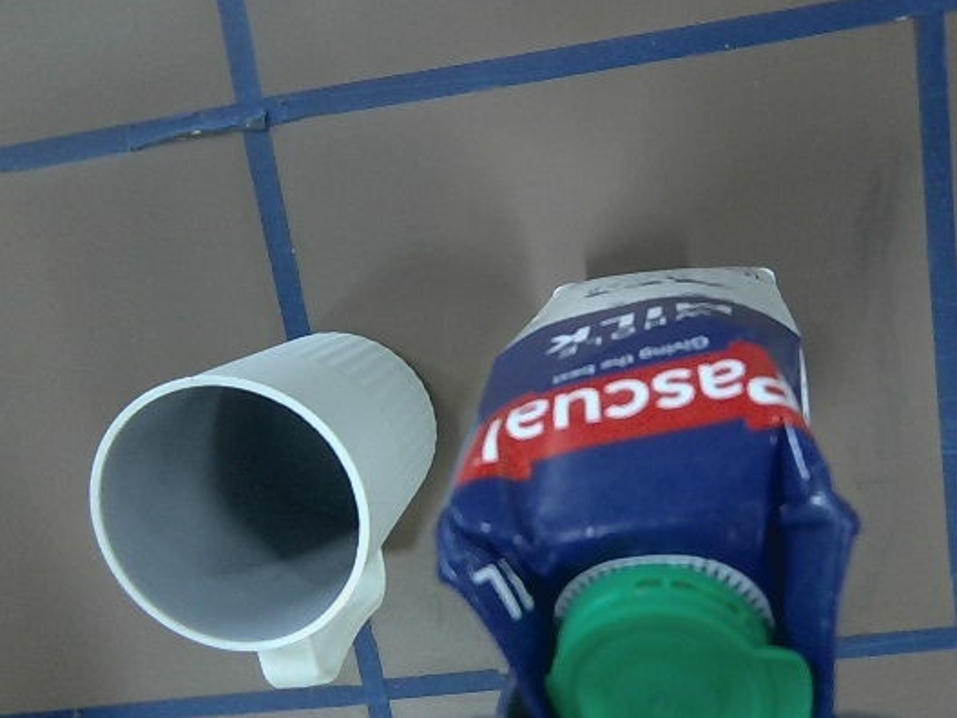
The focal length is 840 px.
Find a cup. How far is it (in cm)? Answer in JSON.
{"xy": [251, 486], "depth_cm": 32.1}
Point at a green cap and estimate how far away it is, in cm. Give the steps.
Position in the image: (675, 695)
Edges: (548, 677), (809, 677)
Apparent size = 809 - 548 = 261 px
Real size ≈ 3.6 cm
Depth = focal length * real size / apparent size = 840 * 3.6 / 261 = 11.6 cm
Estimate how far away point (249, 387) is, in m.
0.232
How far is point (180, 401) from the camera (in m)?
0.254
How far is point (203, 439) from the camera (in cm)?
29.4
